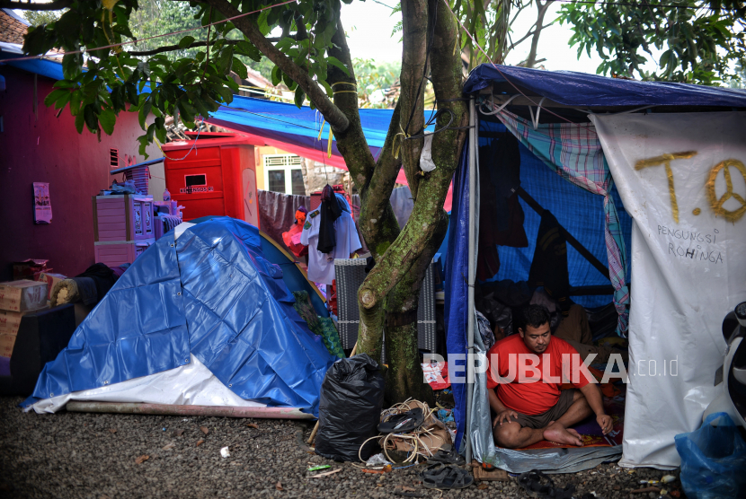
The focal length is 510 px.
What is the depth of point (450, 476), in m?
3.17
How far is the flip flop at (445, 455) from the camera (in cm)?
342.4
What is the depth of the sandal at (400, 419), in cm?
360.9
